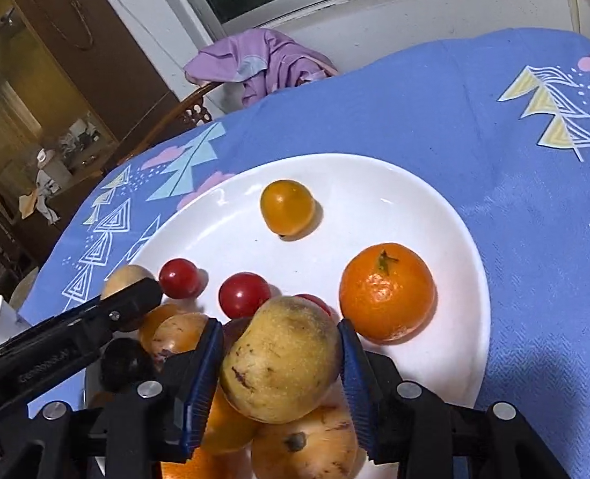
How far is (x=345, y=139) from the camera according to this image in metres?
0.294

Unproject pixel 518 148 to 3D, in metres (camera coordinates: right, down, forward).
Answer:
(0.168, -0.068, 0.200)

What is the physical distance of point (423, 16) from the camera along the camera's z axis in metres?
0.893

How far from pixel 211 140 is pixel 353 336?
0.379 m

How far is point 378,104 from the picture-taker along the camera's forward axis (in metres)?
0.309

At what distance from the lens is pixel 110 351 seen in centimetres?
19.2

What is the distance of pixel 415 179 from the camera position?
18.1cm

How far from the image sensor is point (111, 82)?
98.9 cm

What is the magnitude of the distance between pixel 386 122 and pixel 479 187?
121 mm

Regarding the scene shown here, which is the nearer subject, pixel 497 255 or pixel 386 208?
pixel 497 255

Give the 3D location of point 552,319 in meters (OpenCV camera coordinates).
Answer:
(0.133, 0.040, 0.128)

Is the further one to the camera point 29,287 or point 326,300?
point 29,287

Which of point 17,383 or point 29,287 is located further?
point 29,287

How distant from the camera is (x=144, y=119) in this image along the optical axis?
3.692 ft

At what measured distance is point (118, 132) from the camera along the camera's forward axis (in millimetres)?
1031

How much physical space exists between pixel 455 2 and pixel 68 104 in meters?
1.439

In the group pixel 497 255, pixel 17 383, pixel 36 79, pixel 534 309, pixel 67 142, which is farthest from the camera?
pixel 67 142

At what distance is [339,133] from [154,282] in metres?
0.214

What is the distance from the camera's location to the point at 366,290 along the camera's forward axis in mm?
142

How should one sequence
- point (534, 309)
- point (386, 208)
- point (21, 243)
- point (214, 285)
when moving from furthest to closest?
1. point (21, 243)
2. point (214, 285)
3. point (386, 208)
4. point (534, 309)

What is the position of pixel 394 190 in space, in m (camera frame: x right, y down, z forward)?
(0.060, -0.030, 0.193)

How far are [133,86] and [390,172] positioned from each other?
49.82 inches

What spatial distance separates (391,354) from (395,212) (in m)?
0.084
